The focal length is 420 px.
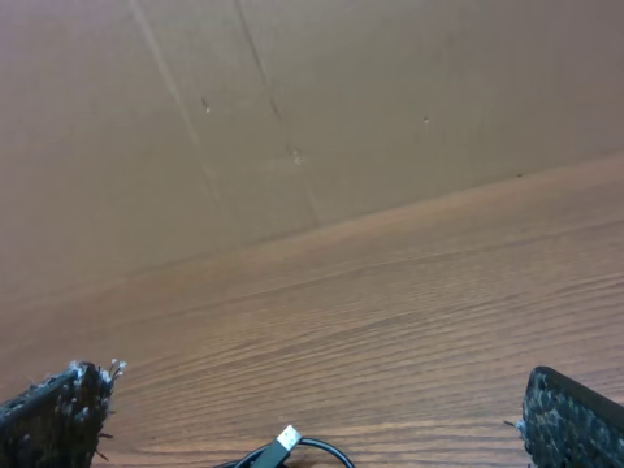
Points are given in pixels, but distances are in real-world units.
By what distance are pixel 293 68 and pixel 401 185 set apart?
0.222m

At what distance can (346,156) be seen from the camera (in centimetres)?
60.9

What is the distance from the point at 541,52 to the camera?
0.503 m

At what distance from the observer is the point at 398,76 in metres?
0.546

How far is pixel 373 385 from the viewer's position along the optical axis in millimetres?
342

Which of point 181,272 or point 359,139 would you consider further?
point 181,272

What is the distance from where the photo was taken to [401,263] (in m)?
0.488

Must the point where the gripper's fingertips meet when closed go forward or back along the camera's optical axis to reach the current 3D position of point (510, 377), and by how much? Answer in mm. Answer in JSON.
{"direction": "forward", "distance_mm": 206}

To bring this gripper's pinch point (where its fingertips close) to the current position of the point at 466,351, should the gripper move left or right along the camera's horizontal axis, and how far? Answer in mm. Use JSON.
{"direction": "right", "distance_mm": 122}

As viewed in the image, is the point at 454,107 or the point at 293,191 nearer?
the point at 454,107

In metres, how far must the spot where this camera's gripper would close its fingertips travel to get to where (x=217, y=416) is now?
0.319

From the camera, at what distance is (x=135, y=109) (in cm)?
63.6

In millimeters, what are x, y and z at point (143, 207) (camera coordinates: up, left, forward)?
(45, 281, 711)

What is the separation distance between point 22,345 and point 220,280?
34.2 centimetres

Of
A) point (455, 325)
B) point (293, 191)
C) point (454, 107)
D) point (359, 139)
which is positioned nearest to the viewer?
point (455, 325)

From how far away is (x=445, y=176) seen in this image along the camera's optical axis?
1.948 feet

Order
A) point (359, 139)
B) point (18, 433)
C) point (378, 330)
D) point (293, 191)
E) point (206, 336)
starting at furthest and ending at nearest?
point (293, 191)
point (359, 139)
point (206, 336)
point (378, 330)
point (18, 433)

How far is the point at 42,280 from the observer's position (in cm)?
83.2

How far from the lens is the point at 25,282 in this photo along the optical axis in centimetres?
84.4

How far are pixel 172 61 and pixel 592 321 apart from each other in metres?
0.585

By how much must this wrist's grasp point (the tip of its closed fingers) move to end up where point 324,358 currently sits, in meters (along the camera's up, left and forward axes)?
(-0.081, -0.010, 0.296)

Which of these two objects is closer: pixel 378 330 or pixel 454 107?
pixel 378 330

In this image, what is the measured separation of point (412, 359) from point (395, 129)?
33.9 cm

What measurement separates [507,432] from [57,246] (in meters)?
0.795

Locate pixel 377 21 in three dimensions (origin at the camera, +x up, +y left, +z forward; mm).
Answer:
(266, -82, 522)

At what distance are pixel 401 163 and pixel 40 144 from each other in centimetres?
58.0

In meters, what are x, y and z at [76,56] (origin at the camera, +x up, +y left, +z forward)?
(0.258, 0.343, 0.615)
